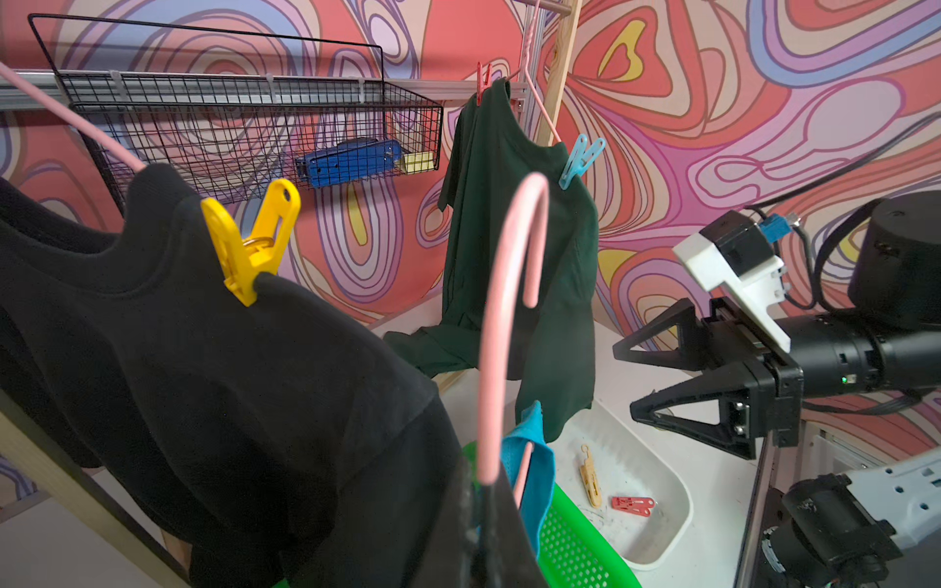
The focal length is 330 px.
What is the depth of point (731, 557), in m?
0.450
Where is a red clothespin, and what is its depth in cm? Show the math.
Pixel: (632, 505)
Edges: (612, 505), (653, 507)
Size in the image = √((653 − 612)² + (507 − 505)²) = 41 px
Physical size ≈ 5.6 cm
Distance from the camera = focal length × physical size / size in the image = 330 × 5.6 / 41 = 45.1 cm
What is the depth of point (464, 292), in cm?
64.3
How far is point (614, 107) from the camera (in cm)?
69.3
